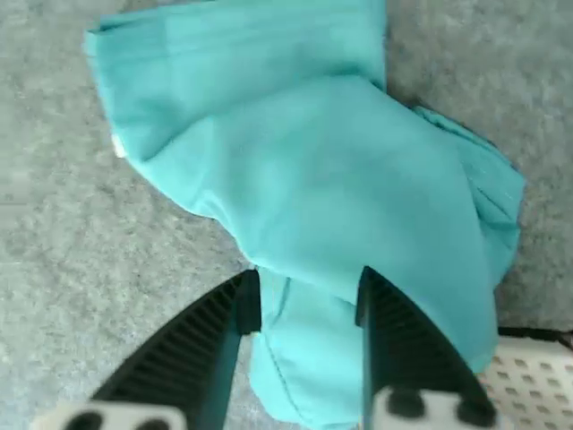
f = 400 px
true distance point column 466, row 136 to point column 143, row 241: 0.185 m
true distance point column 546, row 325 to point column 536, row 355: 0.019 m
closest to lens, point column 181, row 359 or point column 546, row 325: Point column 181, row 359
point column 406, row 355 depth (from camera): 0.091 m
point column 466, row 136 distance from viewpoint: 0.194 m
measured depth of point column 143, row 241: 0.241 m
